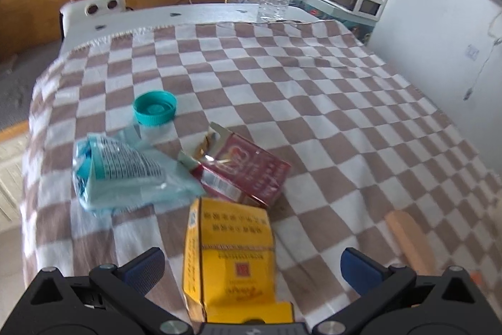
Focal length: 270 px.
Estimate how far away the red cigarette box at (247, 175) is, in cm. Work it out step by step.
Actual size ≈ 8.2 cm
Edges: (197, 151), (281, 192)
Size in the image = √((281 - 197)² + (192 - 151)²) = 93 px
Distance from the camera = focal length × actual size / size in the image = 270 × 8.2 / 93 = 23.8 cm
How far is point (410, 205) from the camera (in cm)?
26.3
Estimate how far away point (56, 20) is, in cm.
74.7
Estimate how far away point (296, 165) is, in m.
0.265
